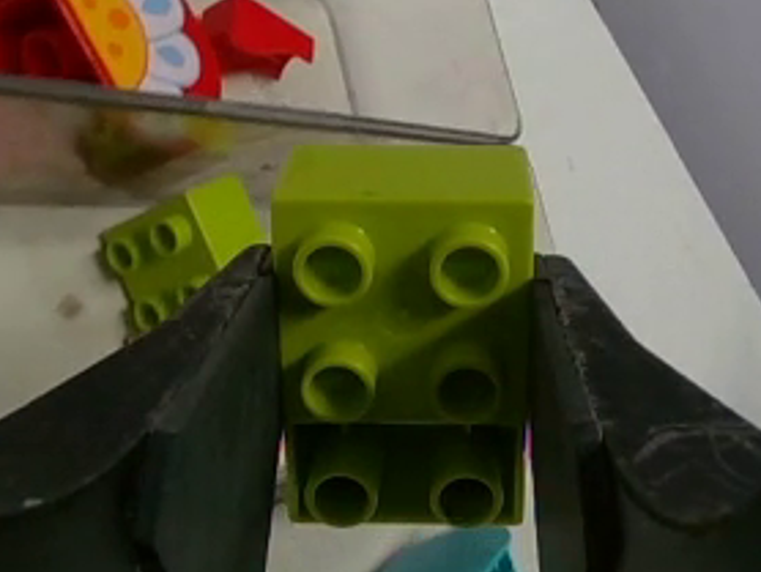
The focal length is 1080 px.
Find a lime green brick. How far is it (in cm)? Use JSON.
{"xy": [403, 242], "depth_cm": 12.6}
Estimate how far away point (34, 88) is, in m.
0.19
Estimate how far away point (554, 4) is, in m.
0.55
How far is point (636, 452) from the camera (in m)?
0.08
